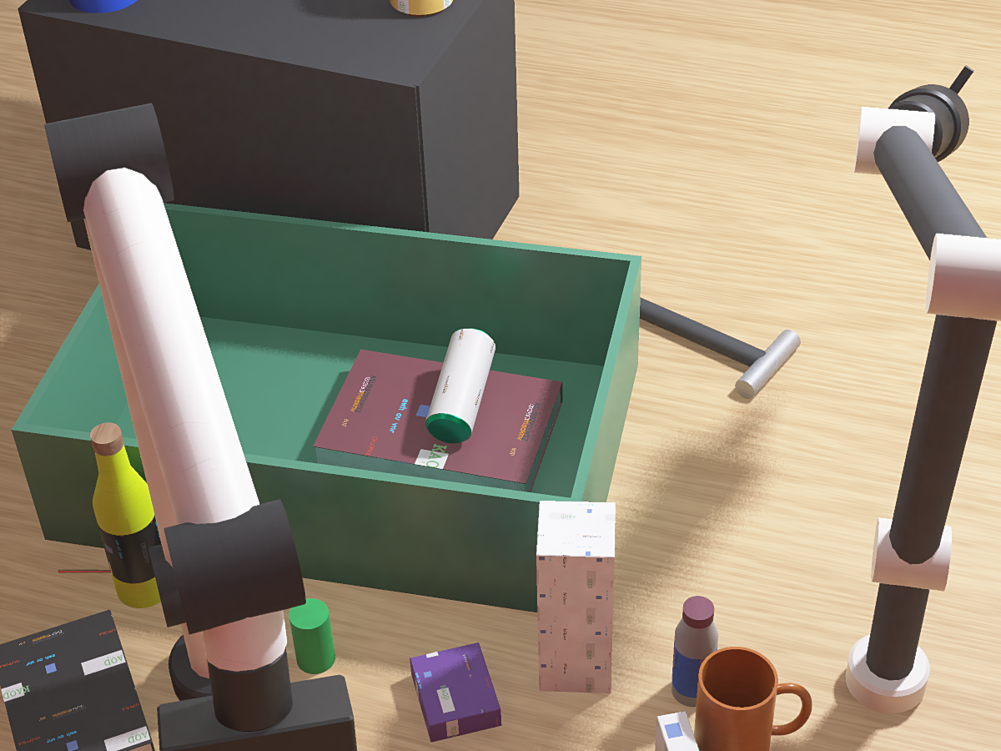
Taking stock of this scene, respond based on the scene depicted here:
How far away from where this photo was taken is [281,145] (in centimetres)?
204.2

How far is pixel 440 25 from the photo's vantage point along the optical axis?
2006 millimetres

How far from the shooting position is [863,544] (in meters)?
1.873

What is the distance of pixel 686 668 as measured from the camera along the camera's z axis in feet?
5.526

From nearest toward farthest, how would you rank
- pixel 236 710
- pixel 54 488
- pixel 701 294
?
pixel 236 710 < pixel 54 488 < pixel 701 294

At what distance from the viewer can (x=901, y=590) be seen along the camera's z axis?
160.7 cm

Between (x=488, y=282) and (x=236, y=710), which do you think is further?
(x=488, y=282)

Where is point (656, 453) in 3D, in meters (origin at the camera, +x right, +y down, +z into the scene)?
(0.179, 0.090, 1.984)

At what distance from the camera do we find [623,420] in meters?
2.006

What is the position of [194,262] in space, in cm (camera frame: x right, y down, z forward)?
(-37.5, -13.9, 212.0)

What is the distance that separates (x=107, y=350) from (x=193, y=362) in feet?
2.423

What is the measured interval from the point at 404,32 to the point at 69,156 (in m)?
0.732

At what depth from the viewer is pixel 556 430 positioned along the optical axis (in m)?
2.011

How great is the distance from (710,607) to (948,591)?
0.322m

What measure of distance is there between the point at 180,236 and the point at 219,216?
0.067 m

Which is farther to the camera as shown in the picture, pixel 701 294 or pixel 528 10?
pixel 528 10

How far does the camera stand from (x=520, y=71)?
8.472 ft
